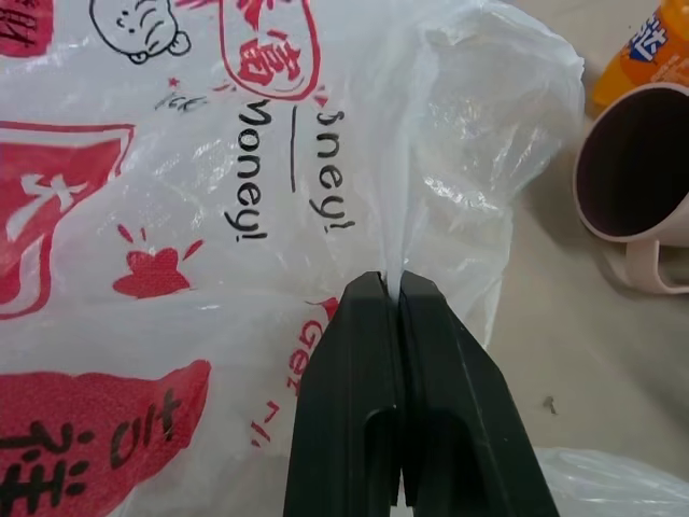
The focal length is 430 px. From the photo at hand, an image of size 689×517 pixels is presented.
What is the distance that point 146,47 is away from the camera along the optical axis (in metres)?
0.148

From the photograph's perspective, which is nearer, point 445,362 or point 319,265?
point 445,362

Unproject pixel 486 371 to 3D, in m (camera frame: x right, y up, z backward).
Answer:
(0.022, -0.017, -0.065)

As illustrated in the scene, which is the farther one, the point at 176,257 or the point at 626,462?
the point at 626,462

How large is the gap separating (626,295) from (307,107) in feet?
0.621

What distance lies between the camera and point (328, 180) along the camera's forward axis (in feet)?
0.431

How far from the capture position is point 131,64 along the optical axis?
0.480 feet

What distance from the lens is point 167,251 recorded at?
0.121 metres

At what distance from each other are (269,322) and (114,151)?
0.078 meters

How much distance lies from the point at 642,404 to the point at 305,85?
0.199m

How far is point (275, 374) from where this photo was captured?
0.359 feet

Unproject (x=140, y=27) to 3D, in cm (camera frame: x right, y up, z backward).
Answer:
(-7.3, 8.4, -15.0)

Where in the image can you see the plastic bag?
(356, 140)

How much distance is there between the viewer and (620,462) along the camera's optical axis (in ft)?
0.564

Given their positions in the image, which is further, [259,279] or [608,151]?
[608,151]

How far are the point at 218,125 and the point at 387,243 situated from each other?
79mm

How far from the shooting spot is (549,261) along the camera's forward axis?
0.211m

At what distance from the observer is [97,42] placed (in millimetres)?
147
